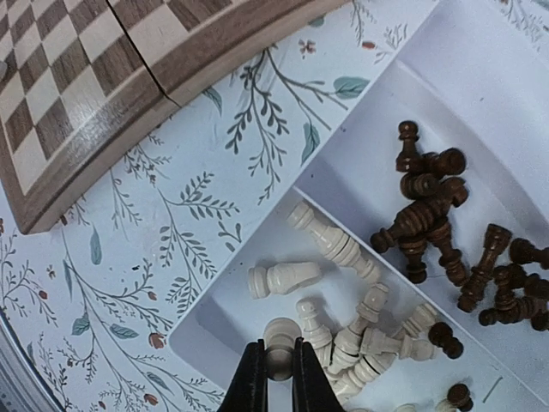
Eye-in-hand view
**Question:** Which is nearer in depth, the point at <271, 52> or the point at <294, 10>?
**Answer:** the point at <294, 10>

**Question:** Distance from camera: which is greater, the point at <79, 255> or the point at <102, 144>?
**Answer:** the point at <79, 255>

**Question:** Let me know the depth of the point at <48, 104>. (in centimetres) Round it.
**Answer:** approximately 14 centimetres

